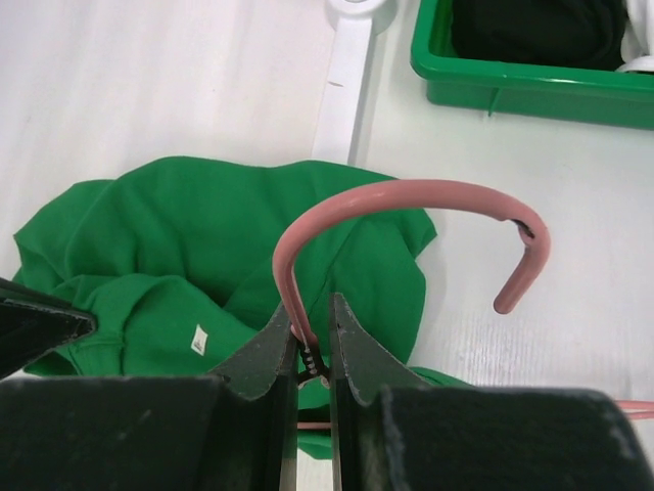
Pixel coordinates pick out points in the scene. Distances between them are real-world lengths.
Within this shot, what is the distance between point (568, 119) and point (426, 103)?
0.10 metres

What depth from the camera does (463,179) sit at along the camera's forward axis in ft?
0.98

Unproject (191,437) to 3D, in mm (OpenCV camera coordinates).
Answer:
(-11, 16, 33)

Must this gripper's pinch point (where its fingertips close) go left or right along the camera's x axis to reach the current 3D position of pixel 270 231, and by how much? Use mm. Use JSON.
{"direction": "left", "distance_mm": 35}

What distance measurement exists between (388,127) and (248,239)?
144mm

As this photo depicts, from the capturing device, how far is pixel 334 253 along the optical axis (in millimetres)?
259

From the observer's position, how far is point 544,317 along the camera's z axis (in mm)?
269

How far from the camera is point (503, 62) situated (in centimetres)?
25.3

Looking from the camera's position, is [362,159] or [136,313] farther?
[362,159]

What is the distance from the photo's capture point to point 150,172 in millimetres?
296

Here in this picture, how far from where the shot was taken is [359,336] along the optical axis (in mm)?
102

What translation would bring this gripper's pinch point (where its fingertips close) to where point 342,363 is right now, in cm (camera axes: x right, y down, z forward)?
(0.7, 0.5, -6.3)

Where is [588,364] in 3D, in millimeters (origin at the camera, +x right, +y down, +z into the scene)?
(170, 75, 258)

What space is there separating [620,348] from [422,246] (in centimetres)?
14.3

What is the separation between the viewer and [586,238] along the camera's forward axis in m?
0.28

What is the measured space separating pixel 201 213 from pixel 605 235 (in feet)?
0.94

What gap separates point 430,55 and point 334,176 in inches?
3.98

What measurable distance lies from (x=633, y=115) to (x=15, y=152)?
0.52 meters

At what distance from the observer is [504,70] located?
25.2 cm

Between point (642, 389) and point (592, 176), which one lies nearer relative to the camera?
point (642, 389)

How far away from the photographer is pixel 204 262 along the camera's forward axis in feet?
0.95

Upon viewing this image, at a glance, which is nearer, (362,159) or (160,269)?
(160,269)

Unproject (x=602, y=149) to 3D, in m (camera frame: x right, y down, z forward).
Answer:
(0.201, -0.072, 0.289)

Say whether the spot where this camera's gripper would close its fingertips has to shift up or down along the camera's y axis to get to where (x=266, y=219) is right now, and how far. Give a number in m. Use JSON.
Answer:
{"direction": "up", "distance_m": 0.041}

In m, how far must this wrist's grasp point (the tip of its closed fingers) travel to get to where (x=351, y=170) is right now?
0.15

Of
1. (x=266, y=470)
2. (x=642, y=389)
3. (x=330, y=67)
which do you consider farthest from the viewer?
(x=330, y=67)

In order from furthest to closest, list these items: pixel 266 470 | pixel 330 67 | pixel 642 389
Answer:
1. pixel 330 67
2. pixel 642 389
3. pixel 266 470
